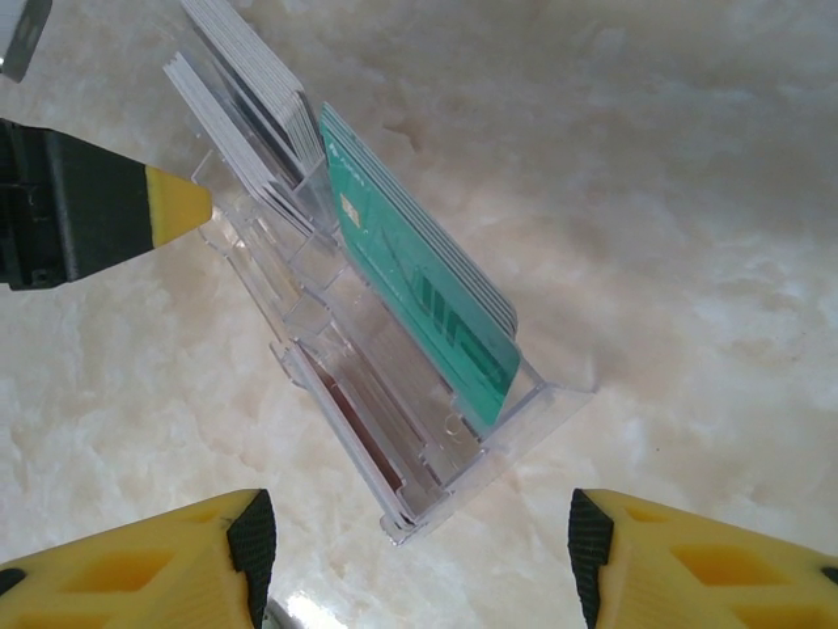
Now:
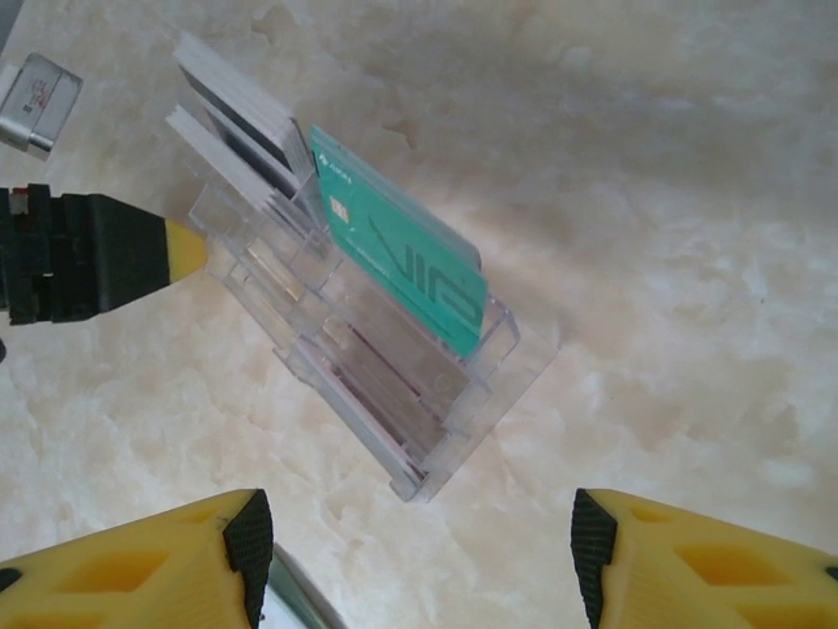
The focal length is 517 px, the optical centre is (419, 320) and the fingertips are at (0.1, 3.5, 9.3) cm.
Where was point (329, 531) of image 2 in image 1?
[330, 591]
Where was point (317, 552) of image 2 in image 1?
[317, 612]
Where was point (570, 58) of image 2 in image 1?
[600, 42]
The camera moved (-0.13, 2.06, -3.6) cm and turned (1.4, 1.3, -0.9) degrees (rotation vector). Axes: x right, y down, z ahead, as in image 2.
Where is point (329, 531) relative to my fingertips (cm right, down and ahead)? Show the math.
Match in image 1: (330, 591)
Lens distortion: small
Without the rotation = (330, 591) rotated by (-1.4, -1.3, 0.9) degrees = (312, 607)
Shift in y = 607 - 531 = 76 px
Pixels from centre = 607 - 320 = 287 px
Depth = (focal length * move down - pixels from centre * move ahead) / shift = (517 * 2.06 - 287 * (-3.6)) / 76 = (1065.02 - (-1033.2)) / 76 = 2098.22 / 76 = 27.6 cm
Right of the camera = (x - centre x) * depth / focal length = (329 - 419) * 27.6 / 517 = -4.8 cm
Down from the camera = (y - centre y) * depth / focal length = (531 - 320) * 27.6 / 517 = 11.3 cm
Offset = (right, down, depth) - fingertips = (-4.8, 11.3, 27.6) - (0.1, 3.5, 9.3) = (-4.9, 7.8, 18.3) cm
Between the fingers? no
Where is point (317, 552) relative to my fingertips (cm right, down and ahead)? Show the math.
Match in image 1: (317, 612)
Lens distortion: small
Without the rotation = (317, 612) rotated by (-1.4, -1.3, 0.9) degrees = (298, 629)
Shift in y = 629 - 552 = 77 px
Pixels from centre = 629 - 320 = 309 px
Depth = (focal length * move down - pixels from centre * move ahead) / shift = (517 * 2.06 - 309 * (-3.6)) / 77 = (1065.02 - (-1112.4)) / 77 = 2177.42 / 77 = 28.3 cm
Right of the camera = (x - centre x) * depth / focal length = (317 - 419) * 28.3 / 517 = -5.6 cm
Down from the camera = (y - centre y) * depth / focal length = (552 - 320) * 28.3 / 517 = 12.7 cm
Offset = (right, down, depth) - fingertips = (-5.6, 12.7, 28.3) - (0.1, 3.5, 9.3) = (-5.7, 9.2, 19.0) cm
Between the fingers? no
